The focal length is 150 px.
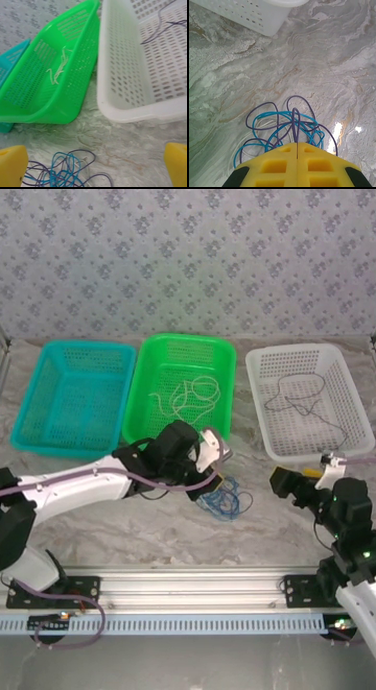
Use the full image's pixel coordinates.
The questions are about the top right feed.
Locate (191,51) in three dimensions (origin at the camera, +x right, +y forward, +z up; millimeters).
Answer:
(-130, 230, 61)

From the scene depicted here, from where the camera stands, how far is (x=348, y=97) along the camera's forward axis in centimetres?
24.4

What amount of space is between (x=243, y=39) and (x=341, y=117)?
199 millimetres

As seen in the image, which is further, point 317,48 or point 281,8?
point 317,48

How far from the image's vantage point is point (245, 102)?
0.710ft

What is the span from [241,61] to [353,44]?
0.210m

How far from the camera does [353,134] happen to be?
0.224 metres

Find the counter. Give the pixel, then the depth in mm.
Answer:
(343, 77), 256 mm

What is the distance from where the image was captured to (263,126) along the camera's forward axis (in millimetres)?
209

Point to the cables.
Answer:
[281,123]

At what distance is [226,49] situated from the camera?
0.239 metres

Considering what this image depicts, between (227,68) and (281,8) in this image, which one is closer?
(281,8)

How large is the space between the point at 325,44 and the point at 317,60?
0.126 ft

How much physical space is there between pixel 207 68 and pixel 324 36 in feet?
0.670

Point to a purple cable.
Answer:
(295,124)

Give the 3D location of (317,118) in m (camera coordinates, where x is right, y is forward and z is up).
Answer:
(0.052, 0.224, -0.036)

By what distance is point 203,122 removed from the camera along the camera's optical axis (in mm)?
200

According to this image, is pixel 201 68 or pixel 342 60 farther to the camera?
pixel 342 60

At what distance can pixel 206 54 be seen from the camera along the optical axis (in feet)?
0.759

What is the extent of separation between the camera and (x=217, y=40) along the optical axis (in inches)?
9.53

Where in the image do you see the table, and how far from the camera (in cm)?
[343, 58], 27.0 cm
